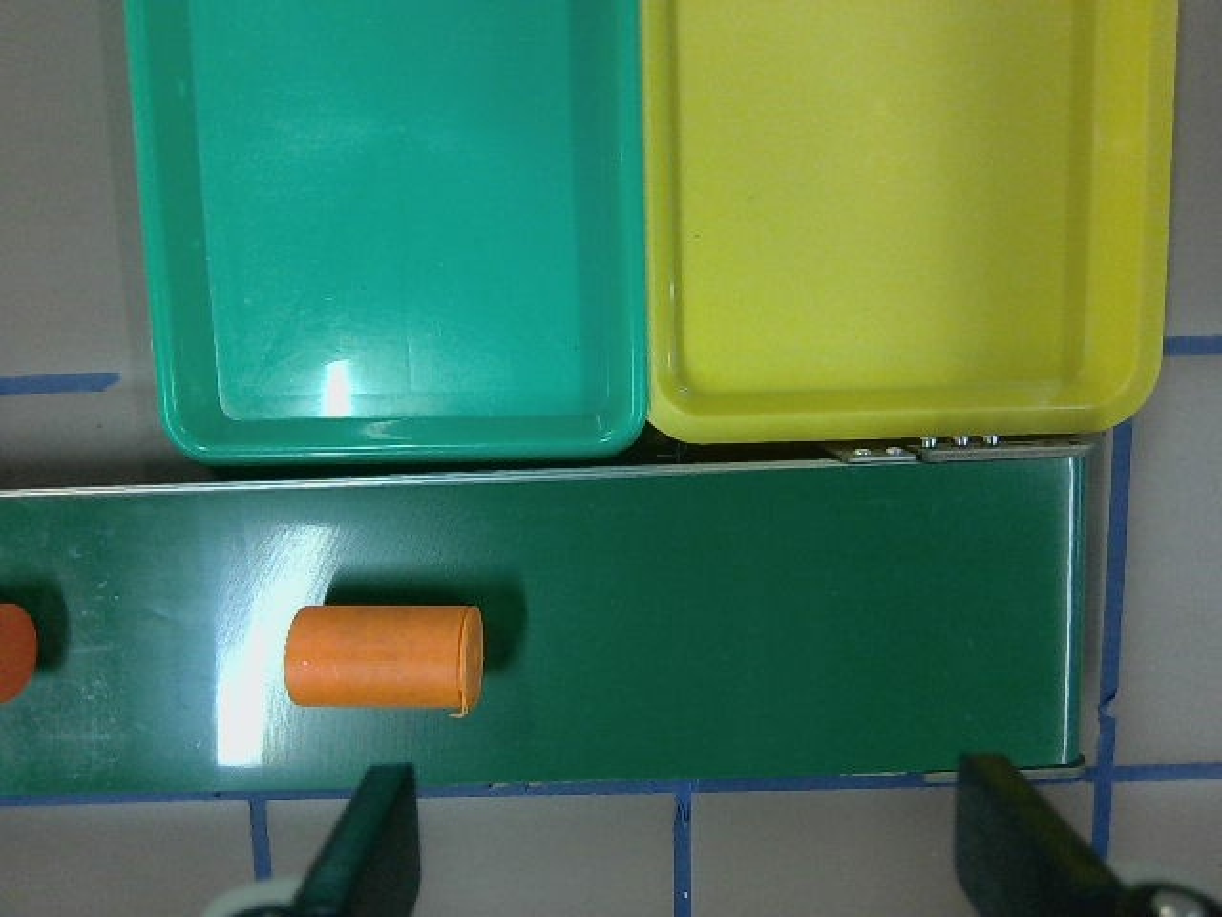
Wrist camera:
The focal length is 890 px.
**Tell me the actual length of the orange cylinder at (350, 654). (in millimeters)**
Around 88 millimetres long.

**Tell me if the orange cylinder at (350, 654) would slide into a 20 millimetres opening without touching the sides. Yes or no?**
no

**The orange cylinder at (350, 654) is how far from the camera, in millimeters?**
401 millimetres or so.

